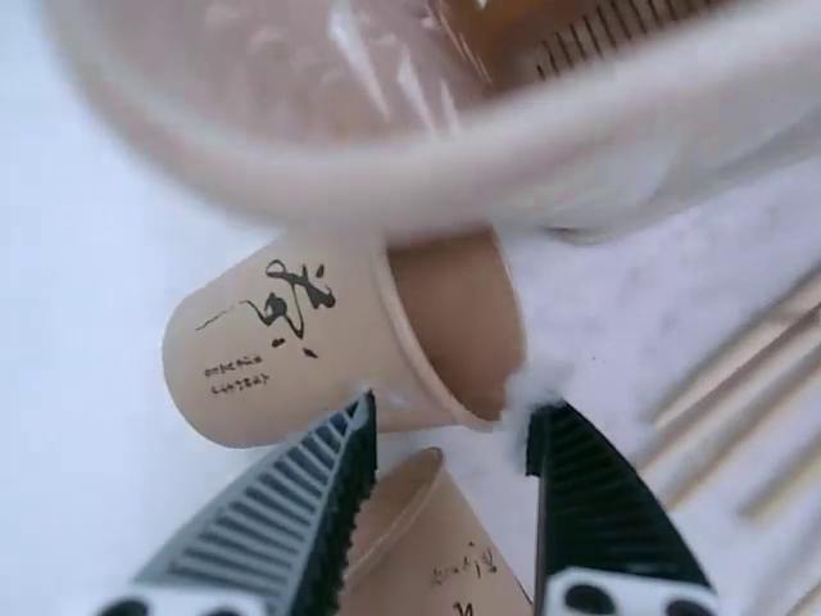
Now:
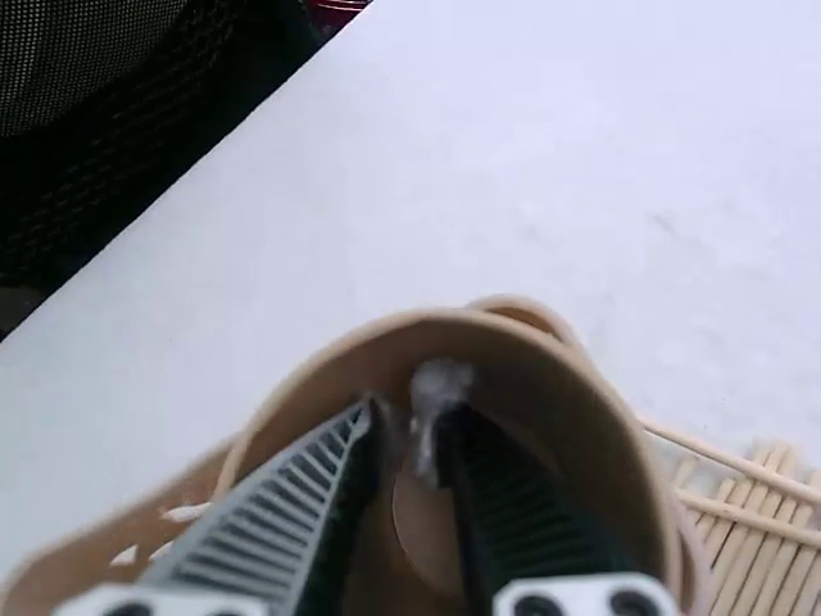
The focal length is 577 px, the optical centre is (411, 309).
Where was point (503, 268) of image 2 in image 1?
out of view
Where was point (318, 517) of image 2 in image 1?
on the gripper
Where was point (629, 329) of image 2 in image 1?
out of view
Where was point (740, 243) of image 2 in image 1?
out of view
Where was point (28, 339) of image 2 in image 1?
out of view
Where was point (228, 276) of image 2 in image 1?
out of view
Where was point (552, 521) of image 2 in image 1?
on the gripper
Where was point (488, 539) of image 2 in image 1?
on the gripper
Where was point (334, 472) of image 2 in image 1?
on the gripper
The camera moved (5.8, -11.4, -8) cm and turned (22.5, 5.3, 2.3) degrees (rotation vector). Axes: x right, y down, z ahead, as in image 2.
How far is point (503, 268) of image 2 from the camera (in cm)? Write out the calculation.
Match in image 1: out of view, so can't triangulate
Estimated depth ≈ 28.8 cm
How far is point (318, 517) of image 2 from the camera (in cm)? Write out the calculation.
Match in image 1: it moves with the camera, so can't triangulate
Estimated depth ≈ 9.5 cm
